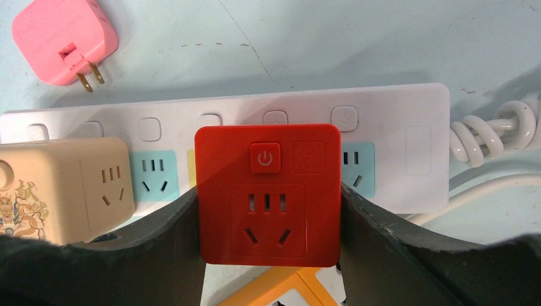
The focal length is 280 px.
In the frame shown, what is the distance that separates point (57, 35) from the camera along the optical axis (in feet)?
0.64

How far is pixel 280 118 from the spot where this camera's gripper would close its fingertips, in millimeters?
44

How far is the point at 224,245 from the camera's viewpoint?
110 millimetres

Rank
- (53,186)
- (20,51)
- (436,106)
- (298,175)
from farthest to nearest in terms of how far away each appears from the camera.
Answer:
(20,51) → (436,106) → (53,186) → (298,175)

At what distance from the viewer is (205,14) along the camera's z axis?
19.8 cm

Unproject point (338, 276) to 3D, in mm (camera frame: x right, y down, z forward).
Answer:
(42, 78, 175)

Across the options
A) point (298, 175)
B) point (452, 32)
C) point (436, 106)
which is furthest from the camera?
point (452, 32)

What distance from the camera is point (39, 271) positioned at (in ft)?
0.14

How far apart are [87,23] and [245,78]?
4.68 inches

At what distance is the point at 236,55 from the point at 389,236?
0.543 ft

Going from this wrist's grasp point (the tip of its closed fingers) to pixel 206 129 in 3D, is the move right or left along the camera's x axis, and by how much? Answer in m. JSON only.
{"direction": "left", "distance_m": 0.026}

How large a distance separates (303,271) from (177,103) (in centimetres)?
13.6

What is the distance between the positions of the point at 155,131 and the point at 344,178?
0.412ft

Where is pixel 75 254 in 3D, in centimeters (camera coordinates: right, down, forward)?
(-3.3, 1.6, 4.5)

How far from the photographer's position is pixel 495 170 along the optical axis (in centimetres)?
18.5

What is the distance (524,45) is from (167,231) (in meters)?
0.23

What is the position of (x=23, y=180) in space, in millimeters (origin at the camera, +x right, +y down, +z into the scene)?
(-117, 12, 127)

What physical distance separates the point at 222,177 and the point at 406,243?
68 mm

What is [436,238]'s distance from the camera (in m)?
0.07

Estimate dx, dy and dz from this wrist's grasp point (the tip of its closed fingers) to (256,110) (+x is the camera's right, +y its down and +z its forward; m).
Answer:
(-0.010, -0.044, 0.021)

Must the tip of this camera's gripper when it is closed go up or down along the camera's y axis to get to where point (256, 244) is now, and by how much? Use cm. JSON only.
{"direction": "down", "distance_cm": 1.9}

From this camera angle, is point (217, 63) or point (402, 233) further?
point (217, 63)

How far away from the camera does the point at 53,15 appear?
0.639ft

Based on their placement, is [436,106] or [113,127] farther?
[113,127]

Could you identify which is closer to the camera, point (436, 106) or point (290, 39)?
point (436, 106)

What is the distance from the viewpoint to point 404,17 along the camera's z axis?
0.18 metres

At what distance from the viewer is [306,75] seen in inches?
7.63
